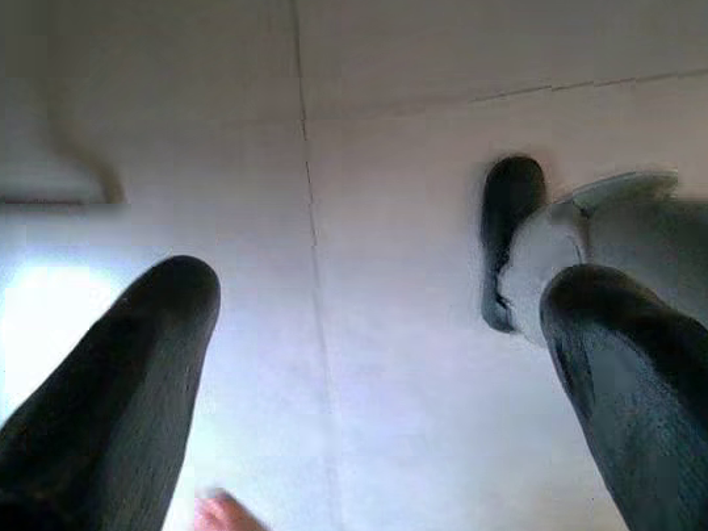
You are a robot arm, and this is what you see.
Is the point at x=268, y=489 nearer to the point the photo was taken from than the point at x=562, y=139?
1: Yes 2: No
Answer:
2
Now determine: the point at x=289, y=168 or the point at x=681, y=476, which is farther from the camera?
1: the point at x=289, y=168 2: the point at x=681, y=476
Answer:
1
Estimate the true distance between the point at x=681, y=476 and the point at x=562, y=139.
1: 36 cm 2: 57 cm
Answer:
2
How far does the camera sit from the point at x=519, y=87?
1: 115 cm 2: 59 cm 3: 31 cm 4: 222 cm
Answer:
2
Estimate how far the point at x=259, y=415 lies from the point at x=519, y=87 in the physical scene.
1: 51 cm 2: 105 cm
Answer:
1
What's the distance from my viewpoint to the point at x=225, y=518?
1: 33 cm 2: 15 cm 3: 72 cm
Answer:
3
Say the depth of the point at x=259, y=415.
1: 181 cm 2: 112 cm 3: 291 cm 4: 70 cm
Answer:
4
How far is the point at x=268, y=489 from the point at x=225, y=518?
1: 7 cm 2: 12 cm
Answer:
1
